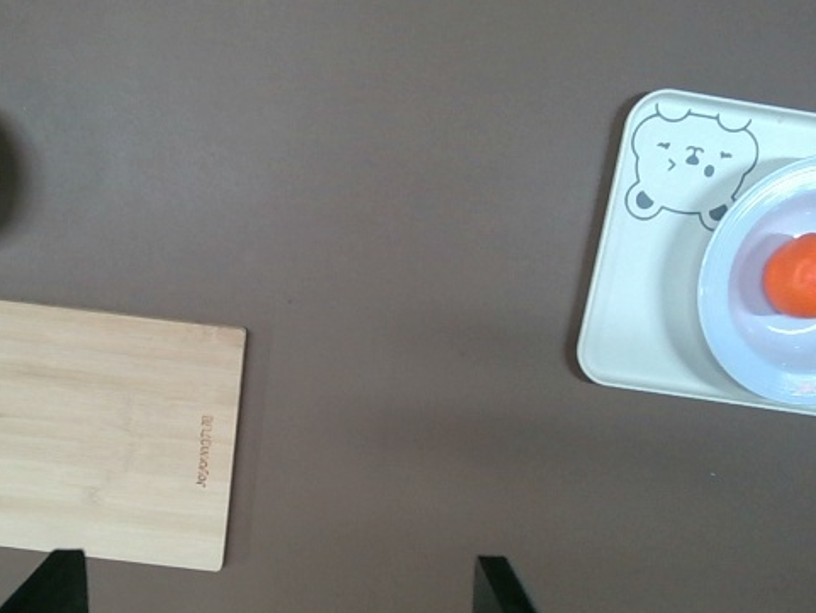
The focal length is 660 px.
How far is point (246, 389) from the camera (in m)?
0.61
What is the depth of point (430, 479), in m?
0.63
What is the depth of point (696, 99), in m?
0.57
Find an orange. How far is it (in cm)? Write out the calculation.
Pixel: (813, 275)
Edge pixels: (811, 233), (811, 316)
Size in pixels = 316 - 233 = 83 px
Actual size ≈ 7.1 cm
Depth = focal length · actual size / size in pixels = 660 · 7.1 / 83 = 56.5 cm
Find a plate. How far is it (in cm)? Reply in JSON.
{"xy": [789, 360], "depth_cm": 61.3}
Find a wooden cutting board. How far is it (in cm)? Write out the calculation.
Pixel: (97, 420)
Edge pixels: (38, 549), (66, 309)
Size in pixels = √((66 - 38)² + (549 - 309)²) = 242 px
Actual size ≈ 23.5 cm
Depth = focal length · actual size / size in pixels = 660 · 23.5 / 242 = 64.1 cm
